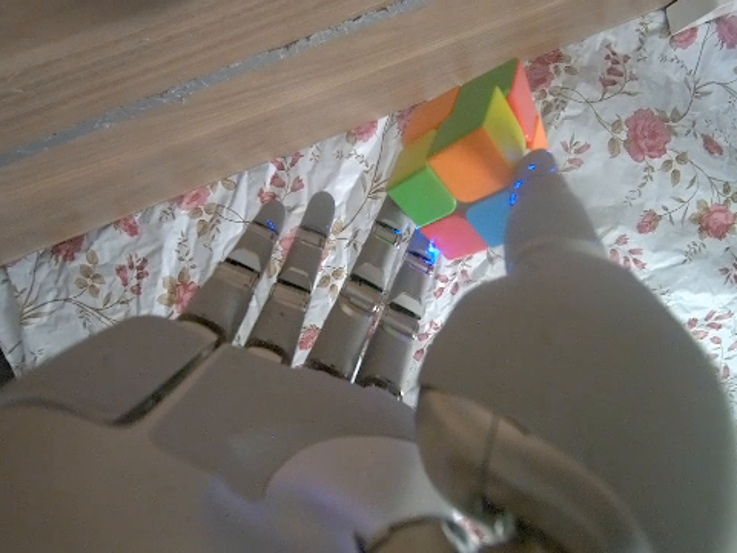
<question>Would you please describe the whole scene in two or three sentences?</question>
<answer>A grey robotic hand with jointed fingers reaches over a white cloth or sheet printed with pink flowers. Near its thumb and fingertips is a brightly coloured puzzle toy with its layers partly turned. A wooden surface runs along the upper left of the view.</answer>
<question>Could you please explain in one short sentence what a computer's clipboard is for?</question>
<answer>The clipboard temporarily holds copied or cut data so that it can be pasted elsewhere.</answer>
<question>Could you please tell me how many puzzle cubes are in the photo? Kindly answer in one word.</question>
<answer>One</answer>
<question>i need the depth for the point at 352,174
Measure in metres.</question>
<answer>About 0.555 m.</answer>
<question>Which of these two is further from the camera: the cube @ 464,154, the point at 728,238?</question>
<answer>The point at 728,238.</answer>
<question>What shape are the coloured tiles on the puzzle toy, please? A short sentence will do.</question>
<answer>The coloured tiles are roughly square.</answer>
